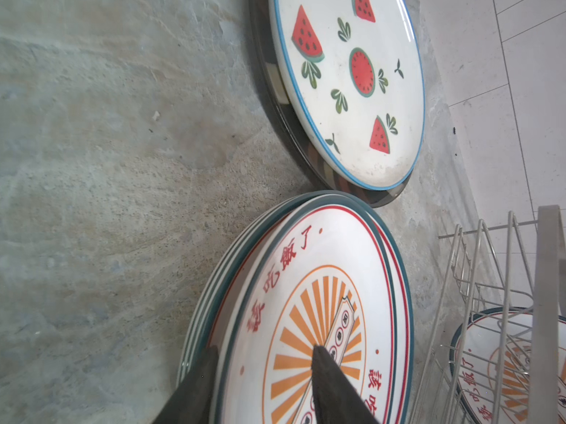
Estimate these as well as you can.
how much to move the arm left or right and up or down so it lines up with the watermelon plate near (350, 83)
Answer in mm. A rough figure will do. Use a full sentence.
Answer: Depth aside, aligning with the watermelon plate near (350, 83) needs a move of 76 millimetres to the right and 93 millimetres up.
Please report the distance between the lens and the watermelon plate near (350, 83). Answer in mm. A rough figure will do. Use a full sentence.
Answer: The watermelon plate near (350, 83) is at a depth of 207 millimetres.
